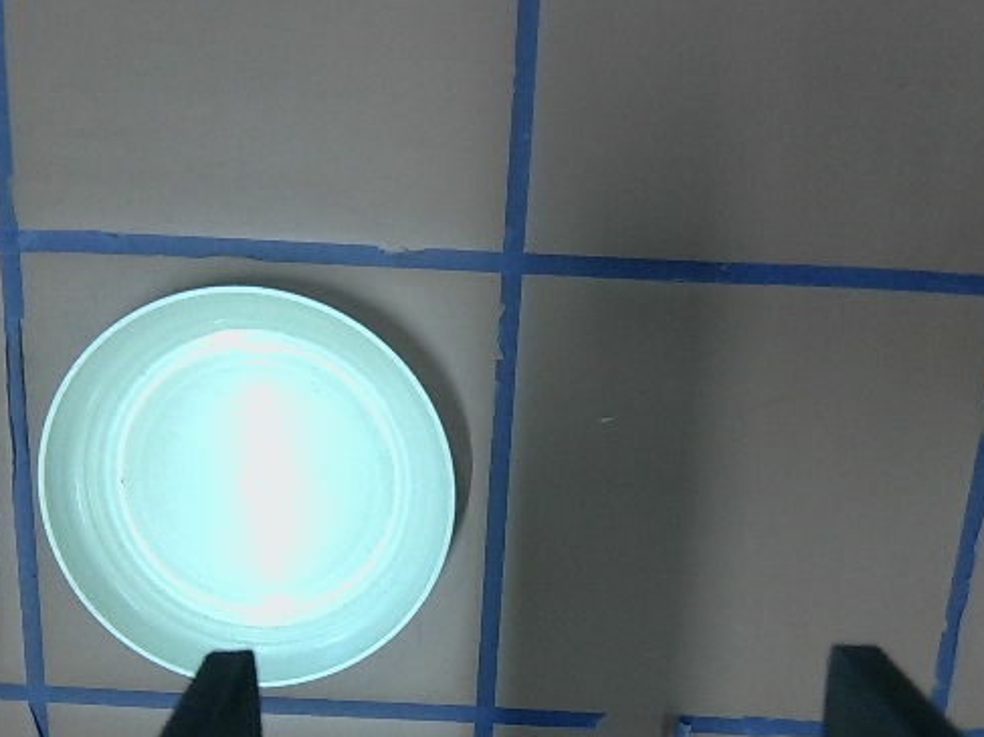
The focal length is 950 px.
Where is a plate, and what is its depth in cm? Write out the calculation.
Position in the image: (247, 489)
Edge pixels: (39, 486), (453, 486)
Size in pixels = 453 - 39 = 414 px
Actual size ~ 19.8 cm
Depth = focal length * actual size / size in pixels = 950 * 19.8 / 414 = 45.4 cm
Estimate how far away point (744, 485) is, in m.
0.47
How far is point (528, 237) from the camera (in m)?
0.44
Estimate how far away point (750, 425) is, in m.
0.46
